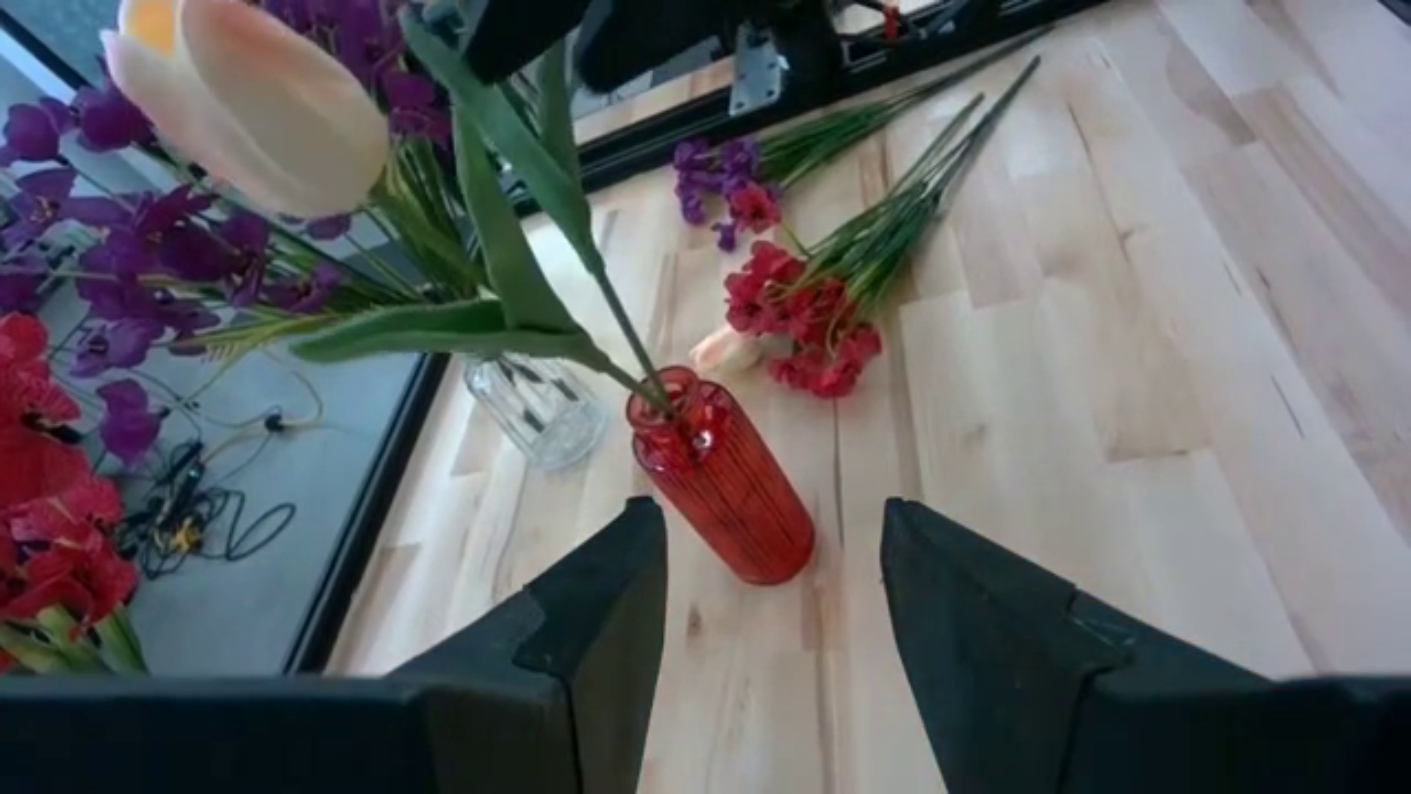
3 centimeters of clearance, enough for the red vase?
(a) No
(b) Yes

a

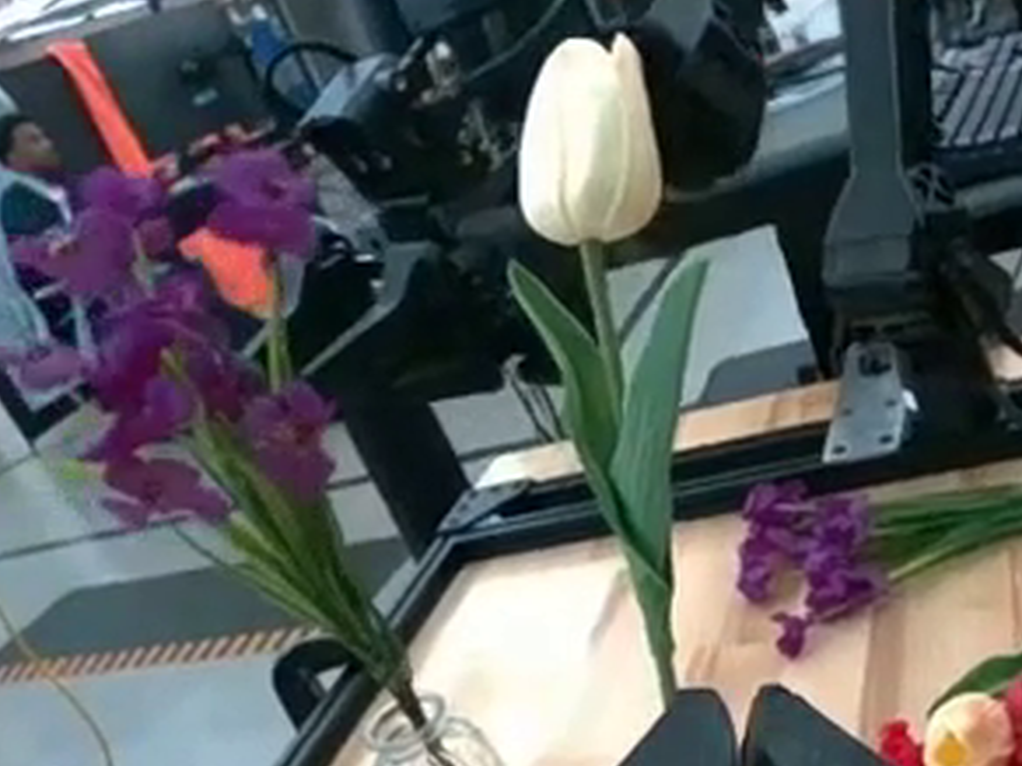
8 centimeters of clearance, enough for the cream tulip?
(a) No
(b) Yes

b

